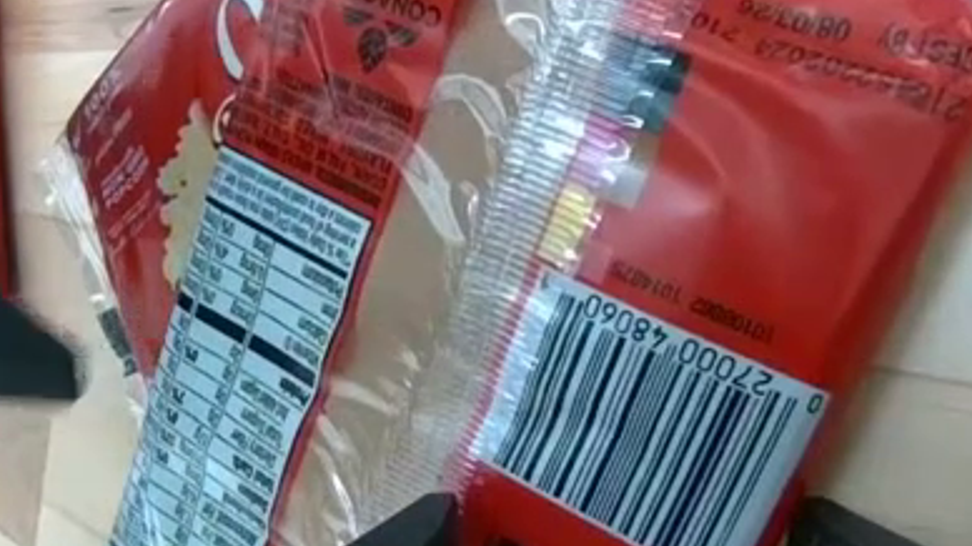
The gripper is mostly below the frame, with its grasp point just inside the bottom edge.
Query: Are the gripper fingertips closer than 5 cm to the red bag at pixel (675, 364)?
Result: yes
